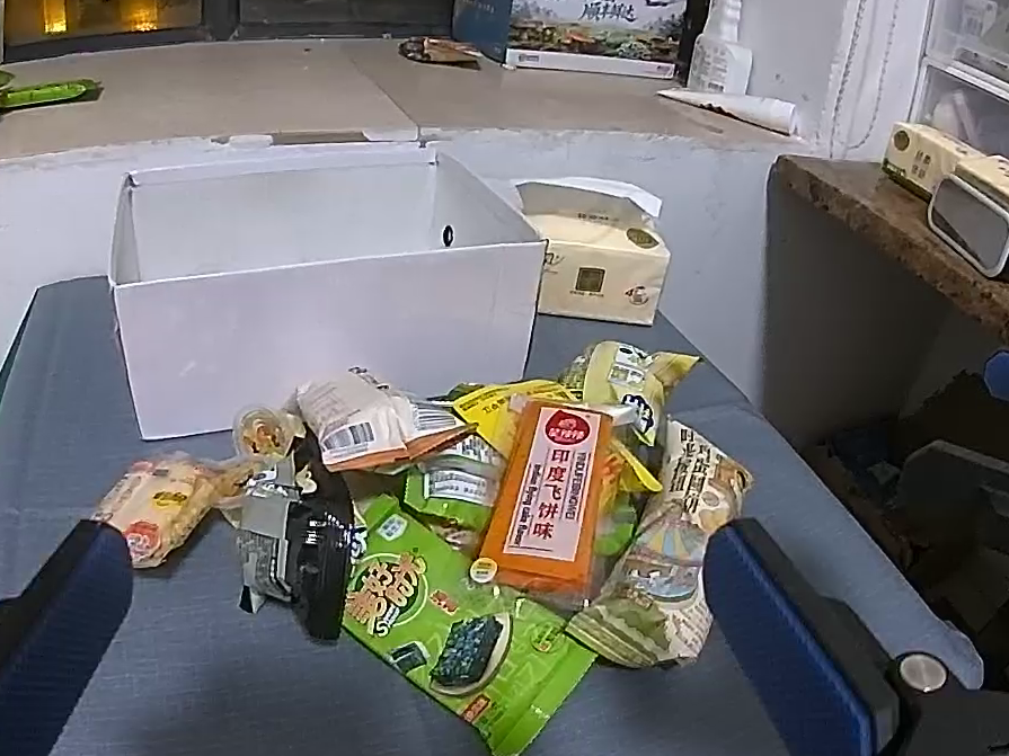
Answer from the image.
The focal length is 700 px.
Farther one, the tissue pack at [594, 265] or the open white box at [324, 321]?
tissue pack
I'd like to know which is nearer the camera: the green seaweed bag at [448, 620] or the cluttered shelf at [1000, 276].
green seaweed bag
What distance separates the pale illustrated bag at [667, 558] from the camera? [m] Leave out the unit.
0.342
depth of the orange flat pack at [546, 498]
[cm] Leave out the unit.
35.8
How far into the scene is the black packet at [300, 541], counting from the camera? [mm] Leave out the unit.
302
